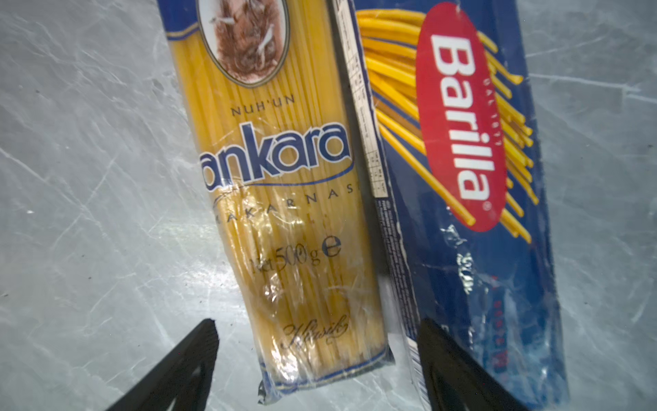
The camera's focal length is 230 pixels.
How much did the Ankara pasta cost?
The photo doesn't show what it cost, so I can't tell.
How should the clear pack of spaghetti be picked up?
Gently around the middle, without bending it.
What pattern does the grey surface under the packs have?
Marble-like, with pale veins.
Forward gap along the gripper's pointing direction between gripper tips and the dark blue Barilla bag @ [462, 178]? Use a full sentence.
Ignoring sideways offset, the dark blue Barilla bag @ [462, 178] is ahead of the fingertips along the gripper's pointing direction by 2.3 centimeters.
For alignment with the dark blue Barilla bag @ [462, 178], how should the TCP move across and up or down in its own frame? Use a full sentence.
To aim the arm at the dark blue Barilla bag @ [462, 178], jog it 5.5 centimeters to the right and 5.4 centimeters up.
